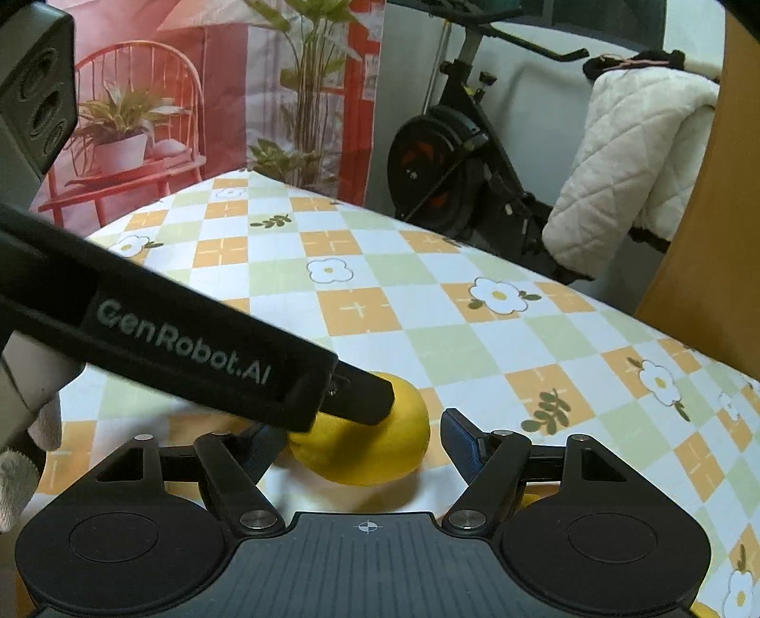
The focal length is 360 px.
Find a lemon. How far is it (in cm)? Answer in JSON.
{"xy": [344, 451], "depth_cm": 13.8}
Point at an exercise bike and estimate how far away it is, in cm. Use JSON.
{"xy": [455, 183], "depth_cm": 105.1}
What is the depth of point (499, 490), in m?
0.068
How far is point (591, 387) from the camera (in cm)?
23.1
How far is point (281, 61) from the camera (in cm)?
68.0
